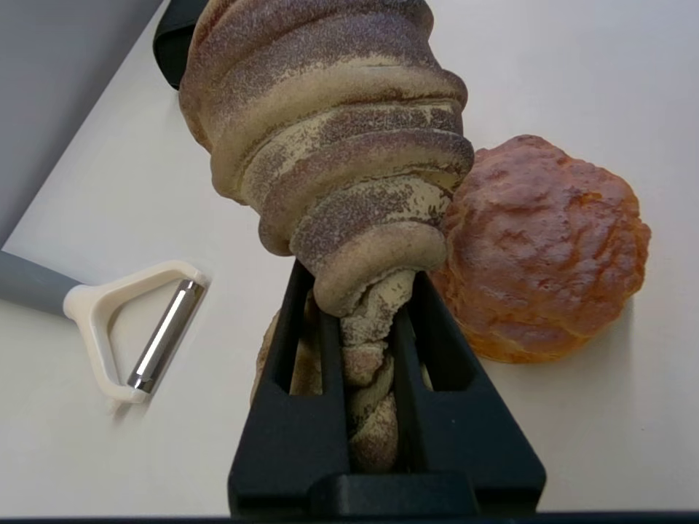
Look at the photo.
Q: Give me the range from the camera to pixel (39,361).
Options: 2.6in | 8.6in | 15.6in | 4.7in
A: 8.6in
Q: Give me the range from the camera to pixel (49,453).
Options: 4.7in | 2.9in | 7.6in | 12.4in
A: 7.6in
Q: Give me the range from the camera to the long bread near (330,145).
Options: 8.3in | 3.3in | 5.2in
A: 3.3in
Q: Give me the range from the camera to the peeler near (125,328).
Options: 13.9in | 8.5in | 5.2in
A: 8.5in
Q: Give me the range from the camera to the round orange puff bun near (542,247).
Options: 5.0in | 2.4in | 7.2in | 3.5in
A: 5.0in
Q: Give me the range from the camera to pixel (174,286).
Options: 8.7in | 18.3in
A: 8.7in
